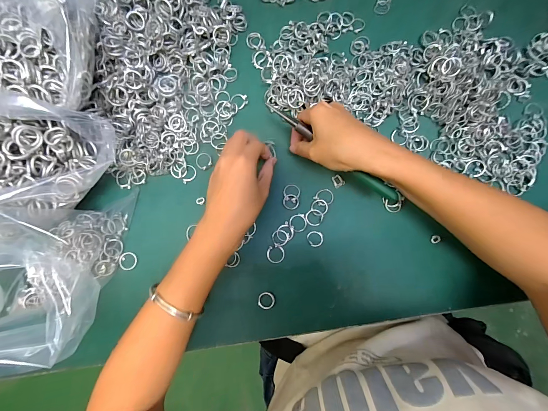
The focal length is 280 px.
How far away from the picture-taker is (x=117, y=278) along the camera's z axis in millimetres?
354

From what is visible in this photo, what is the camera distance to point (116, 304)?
1.149ft

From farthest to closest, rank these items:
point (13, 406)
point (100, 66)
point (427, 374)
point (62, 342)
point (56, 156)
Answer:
point (13, 406)
point (100, 66)
point (56, 156)
point (62, 342)
point (427, 374)

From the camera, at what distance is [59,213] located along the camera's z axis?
0.34 m

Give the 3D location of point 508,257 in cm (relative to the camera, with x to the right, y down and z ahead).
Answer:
(21.2, 4.7, 25.1)

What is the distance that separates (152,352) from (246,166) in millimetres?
200

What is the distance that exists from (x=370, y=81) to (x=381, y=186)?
0.16 m

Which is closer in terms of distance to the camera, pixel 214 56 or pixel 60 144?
pixel 60 144

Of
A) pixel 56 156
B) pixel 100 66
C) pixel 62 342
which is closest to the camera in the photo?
pixel 62 342

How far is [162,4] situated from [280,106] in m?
0.20

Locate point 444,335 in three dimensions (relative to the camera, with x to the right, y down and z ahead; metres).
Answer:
(0.221, 0.169, 0.361)

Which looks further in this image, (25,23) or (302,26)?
(302,26)

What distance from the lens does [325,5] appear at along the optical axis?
1.274ft

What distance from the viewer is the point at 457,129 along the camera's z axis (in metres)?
0.35

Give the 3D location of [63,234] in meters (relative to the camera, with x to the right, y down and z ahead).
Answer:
(-0.260, 0.036, 0.343)

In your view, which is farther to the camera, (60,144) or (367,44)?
(367,44)

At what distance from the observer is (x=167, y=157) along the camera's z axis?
14.28 inches

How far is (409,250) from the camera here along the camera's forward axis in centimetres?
34.9

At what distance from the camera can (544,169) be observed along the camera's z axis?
36.2cm

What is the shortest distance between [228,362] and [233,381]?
7.1cm

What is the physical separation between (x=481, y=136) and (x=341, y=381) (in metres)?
0.32

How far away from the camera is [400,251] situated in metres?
0.35
